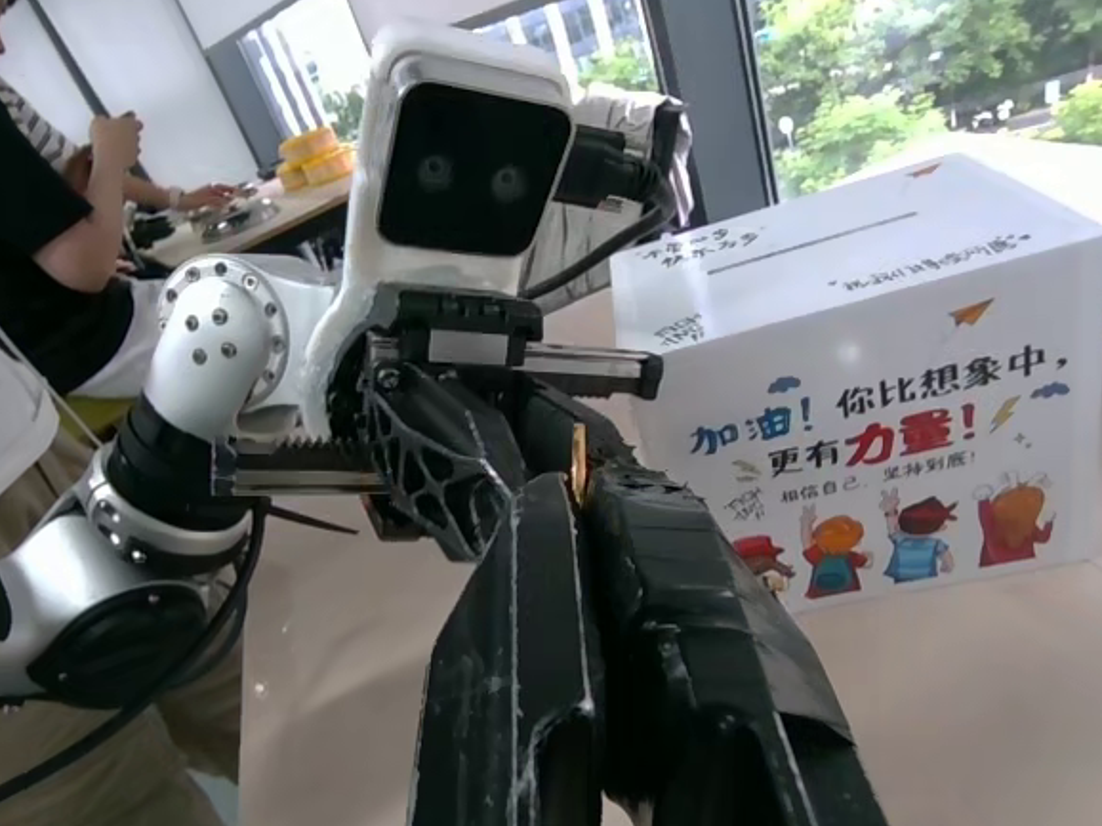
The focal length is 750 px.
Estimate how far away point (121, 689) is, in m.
0.307
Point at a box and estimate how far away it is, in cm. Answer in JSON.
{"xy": [883, 344], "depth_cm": 26.7}
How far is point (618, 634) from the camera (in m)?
0.066
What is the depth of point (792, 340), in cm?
27.3
